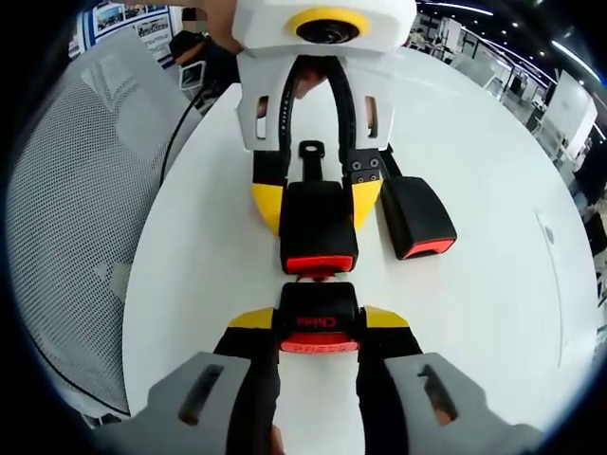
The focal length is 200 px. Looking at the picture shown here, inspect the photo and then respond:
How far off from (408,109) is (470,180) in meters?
0.166

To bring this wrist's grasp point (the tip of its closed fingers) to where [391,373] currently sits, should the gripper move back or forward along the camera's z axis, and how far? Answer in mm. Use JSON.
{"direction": "back", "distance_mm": 75}

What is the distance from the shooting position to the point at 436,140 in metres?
0.235

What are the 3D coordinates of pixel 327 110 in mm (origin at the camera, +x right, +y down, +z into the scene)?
(26, -171, 261)

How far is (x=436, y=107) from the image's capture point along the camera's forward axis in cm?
29.6

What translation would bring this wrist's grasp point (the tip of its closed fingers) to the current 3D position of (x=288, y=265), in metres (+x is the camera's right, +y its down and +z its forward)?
(-0.018, -0.036, 0.004)

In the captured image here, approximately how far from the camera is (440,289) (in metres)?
0.141

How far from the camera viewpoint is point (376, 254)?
6.14 inches

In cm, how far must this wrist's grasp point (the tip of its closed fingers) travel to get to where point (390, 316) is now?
5.3

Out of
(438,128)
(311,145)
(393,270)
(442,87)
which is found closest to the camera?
(393,270)

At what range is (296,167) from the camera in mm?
200

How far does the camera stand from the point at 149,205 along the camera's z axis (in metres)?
0.189

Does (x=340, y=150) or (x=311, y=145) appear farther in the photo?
(x=311, y=145)

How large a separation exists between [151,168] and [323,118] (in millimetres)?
242

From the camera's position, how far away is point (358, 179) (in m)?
0.129

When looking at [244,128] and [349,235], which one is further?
[349,235]

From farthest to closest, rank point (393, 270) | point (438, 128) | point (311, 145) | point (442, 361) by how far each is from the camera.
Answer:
point (438, 128) > point (311, 145) > point (393, 270) > point (442, 361)

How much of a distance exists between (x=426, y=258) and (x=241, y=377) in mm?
163

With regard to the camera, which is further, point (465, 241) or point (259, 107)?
point (465, 241)

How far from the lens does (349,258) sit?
0.126 meters

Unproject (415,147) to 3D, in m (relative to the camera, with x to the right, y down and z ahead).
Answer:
(0.138, -0.103, 0.223)

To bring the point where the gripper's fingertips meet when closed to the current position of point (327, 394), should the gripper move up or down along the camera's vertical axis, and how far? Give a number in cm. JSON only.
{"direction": "down", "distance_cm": 5.6}

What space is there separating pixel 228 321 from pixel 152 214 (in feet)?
0.487

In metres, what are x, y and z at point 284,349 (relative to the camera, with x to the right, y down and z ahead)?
(-0.016, 0.075, 0.106)

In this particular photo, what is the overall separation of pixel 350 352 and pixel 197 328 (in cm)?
11.5

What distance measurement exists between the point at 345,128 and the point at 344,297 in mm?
106

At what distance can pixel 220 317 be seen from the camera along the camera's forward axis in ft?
0.421
